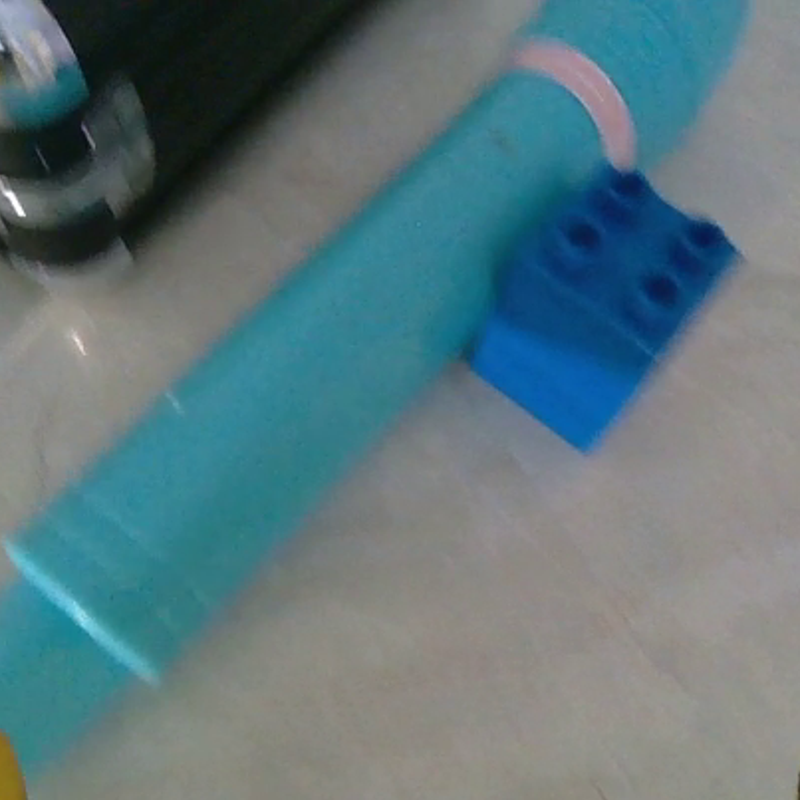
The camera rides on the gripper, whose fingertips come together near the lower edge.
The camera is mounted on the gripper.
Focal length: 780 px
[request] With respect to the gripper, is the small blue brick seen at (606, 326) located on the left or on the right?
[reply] Right
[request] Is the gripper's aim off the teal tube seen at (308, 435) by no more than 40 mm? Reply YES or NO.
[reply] YES
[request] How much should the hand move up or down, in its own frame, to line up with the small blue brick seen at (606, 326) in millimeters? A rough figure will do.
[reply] 36 mm up
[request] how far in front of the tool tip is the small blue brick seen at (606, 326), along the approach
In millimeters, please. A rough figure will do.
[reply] 65 mm
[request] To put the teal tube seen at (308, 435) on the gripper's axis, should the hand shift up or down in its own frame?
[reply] Up
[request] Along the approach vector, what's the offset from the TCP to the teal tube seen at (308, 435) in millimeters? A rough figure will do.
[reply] 50 mm
